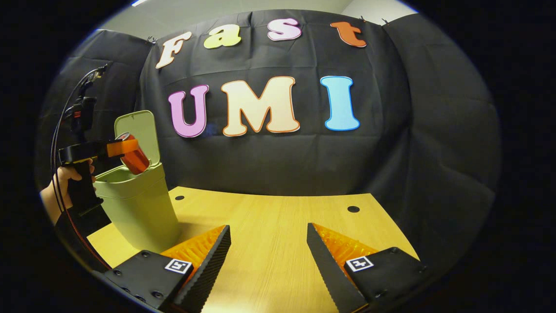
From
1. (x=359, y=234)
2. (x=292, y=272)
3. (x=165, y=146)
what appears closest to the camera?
(x=292, y=272)

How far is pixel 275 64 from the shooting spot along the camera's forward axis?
61.5 cm

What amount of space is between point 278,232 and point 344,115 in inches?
23.17

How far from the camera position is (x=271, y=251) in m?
0.371

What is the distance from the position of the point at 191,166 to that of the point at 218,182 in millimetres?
192

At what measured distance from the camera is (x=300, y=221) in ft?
1.718

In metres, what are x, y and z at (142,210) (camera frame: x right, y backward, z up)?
(-0.322, -0.245, -0.147)

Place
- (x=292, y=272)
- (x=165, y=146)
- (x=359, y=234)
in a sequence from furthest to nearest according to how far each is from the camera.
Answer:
(x=165, y=146), (x=359, y=234), (x=292, y=272)

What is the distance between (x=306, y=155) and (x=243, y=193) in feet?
1.250

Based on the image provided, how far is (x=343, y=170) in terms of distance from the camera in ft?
2.223

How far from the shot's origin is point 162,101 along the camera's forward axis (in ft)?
2.217

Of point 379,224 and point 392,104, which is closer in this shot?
point 379,224

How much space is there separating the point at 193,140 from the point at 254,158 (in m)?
0.352

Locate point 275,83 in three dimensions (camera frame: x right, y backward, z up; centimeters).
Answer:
(-0.7, -63.1, 37.2)

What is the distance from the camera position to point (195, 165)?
0.760 m

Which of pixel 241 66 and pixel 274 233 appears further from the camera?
pixel 241 66

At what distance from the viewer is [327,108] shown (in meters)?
0.626

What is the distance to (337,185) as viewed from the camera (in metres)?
0.699

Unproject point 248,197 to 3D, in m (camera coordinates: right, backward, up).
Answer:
(-0.140, -0.704, -0.222)

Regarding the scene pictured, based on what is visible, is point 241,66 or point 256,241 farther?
point 241,66

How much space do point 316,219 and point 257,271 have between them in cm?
31.2

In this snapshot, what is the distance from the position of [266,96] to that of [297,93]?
140 mm

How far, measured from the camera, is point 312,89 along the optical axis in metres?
0.618
